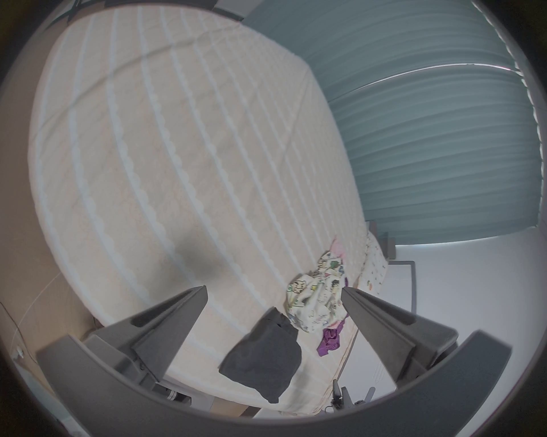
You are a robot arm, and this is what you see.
So how far away from us is pixel <325, 207> in this picture?
=> around 23.7 inches
Which one is more in the foreground, pixel <149, 168> or pixel <383, 215>?
=> pixel <149, 168>
Distance, pixel <383, 215> to pixel <364, 156>?
=> around 26.8 inches
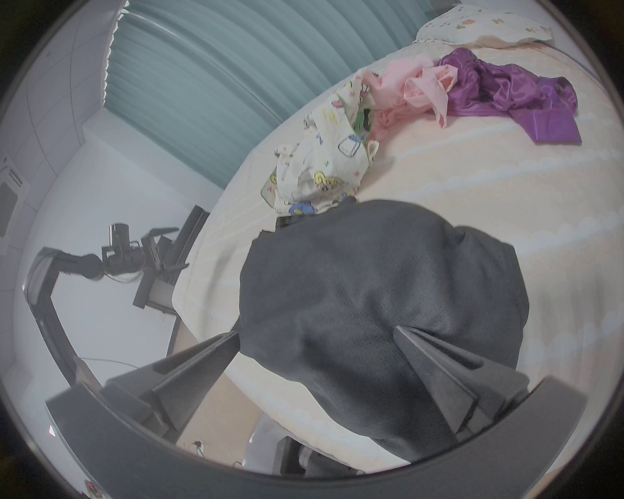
So how far away from us is pixel <293, 95> in this picture?
=> around 45.0 inches
Which one is more in the foreground, pixel <239, 148> or pixel <214, 194>?
=> pixel <239, 148>
Distance, pixel <293, 95> to pixel <174, 187>?
=> around 80.0 inches
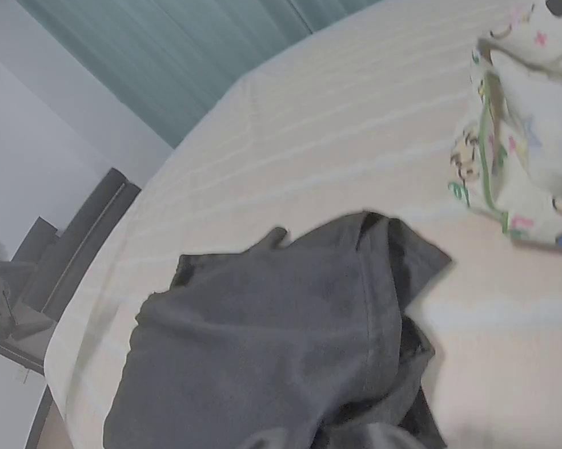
So how far away from us is pixel <291, 153> in this picture?
=> around 15.6 inches
Which one is more in the foreground, pixel <134, 71> or pixel <489, 176>?
=> pixel <489, 176>
Distance, pixel <291, 153> to pixel <489, 176>?
=> around 11.7 inches
